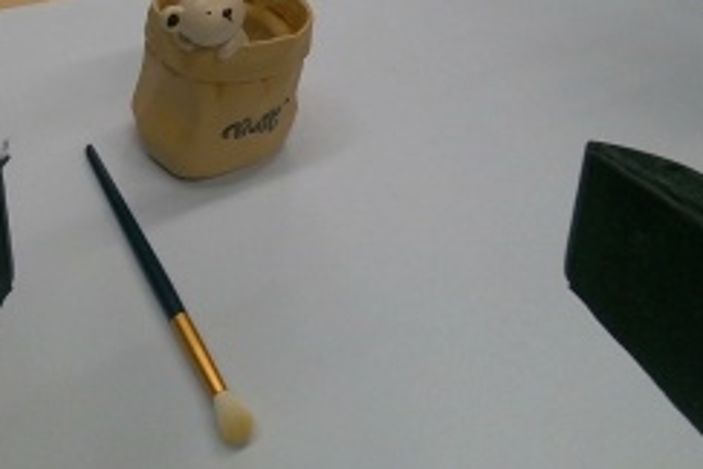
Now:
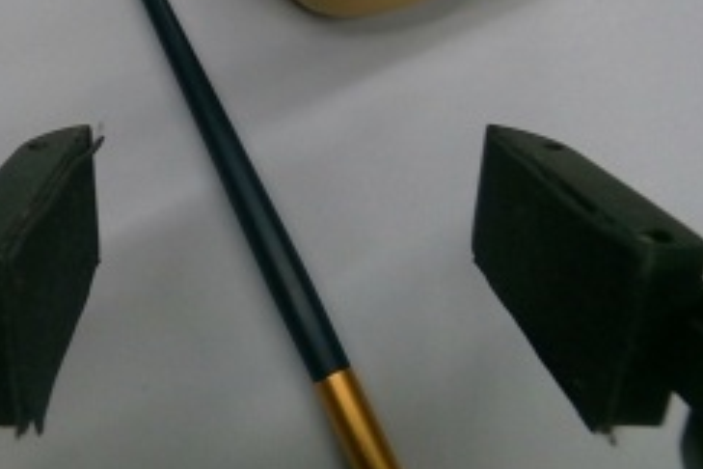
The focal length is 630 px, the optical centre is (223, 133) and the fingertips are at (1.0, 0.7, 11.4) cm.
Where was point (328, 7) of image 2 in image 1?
[182, 172]
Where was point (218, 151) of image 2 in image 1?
[129, 233]
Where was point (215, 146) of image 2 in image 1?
[128, 231]
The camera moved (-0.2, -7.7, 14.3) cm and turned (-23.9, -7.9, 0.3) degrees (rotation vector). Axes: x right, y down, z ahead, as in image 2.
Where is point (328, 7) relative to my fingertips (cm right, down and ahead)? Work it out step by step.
Match in image 1: (182, 172)
Lens distortion: small
With the camera's turn undone = (182, 172) rotated by (23.9, 7.9, -0.3) degrees = (270, -101)
Parallax in y = -101 - 7 = -108 px
Pixels from centre = -101 - 133 = -234 px
Depth = (focal length * move down - pixels from centre * move ahead) / parallax = (630 * (-7.7) - (-234) * 14.3) / (-108) = (-4851 - (-3346.2)) / (-108) = -1504.8 / (-108) = 13.9 cm
Right of the camera = (x - centre x) * depth / focal length = (328 - 223) * 13.9 / 630 = 2.3 cm
Down from the camera = (y - centre y) * depth / focal length = (7 - 133) * 13.9 / 630 = -2.8 cm
Offset = (right, down, depth) - fingertips = (2.3, -2.8, 13.9) - (1.0, 0.7, 11.4) = (1.3, -3.5, 2.5) cm
Between the fingers? no
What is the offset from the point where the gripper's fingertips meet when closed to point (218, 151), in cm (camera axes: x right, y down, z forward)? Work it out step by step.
Match in image 1: (129, 233)
Lens distortion: small
With the camera's turn undone = (129, 233) rotated by (23.9, 7.9, -0.3) degrees = (217, -34)
Parallax in y = -34 - 151 = -185 px
Pixels from centre = -34 - 133 = -167 px
Depth = (focal length * move down - pixels from centre * move ahead) / parallax = (630 * (-7.7) - (-167) * 14.3) / (-185) = (-4851 - (-2388.1)) / (-185) = -2462.9 / (-185) = 13.3 cm
Right of the camera = (x - centre x) * depth / focal length = (218 - 223) * 13.3 / 630 = -0.1 cm
Down from the camera = (y - centre y) * depth / focal length = (151 - 133) * 13.3 / 630 = 0.4 cm
Offset = (right, down, depth) - fingertips = (-0.1, 0.4, 13.3) - (1.0, 0.7, 11.4) = (-1.1, -0.3, 1.9) cm
Between the fingers? no
